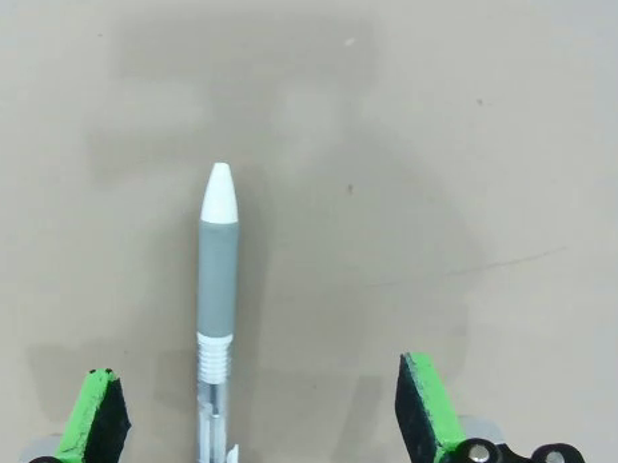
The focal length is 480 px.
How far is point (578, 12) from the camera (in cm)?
13.2
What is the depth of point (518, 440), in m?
0.184
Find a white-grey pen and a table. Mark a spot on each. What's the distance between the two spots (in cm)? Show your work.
White-grey pen: pixel (215, 332), depth ≈ 14.4 cm
Table: pixel (493, 118), depth ≈ 14.2 cm
Offset across the image ≈ 11.4 cm
Depth offset = 14.4 - 14.2 = 0.2 cm
Distance = √(offset across the image² + depth offset²) = √(11.4² + 0.2²) = 11.4 cm
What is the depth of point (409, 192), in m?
0.147
